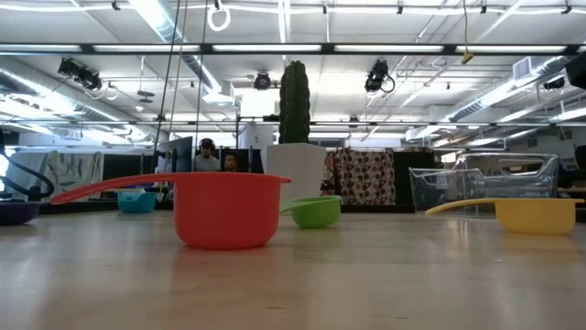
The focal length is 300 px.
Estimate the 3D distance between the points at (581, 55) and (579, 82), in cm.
1.8
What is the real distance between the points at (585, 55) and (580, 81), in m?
0.017
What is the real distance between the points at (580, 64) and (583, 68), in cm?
0.5
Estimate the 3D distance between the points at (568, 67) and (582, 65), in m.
0.010
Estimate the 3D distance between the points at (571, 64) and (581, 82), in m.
0.016
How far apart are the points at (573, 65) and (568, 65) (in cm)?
0.4
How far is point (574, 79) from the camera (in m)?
0.189
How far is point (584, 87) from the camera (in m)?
0.189
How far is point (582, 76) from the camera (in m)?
0.184
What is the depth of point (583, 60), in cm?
18.7
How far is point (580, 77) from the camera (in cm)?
18.6
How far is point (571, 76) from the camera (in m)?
0.192
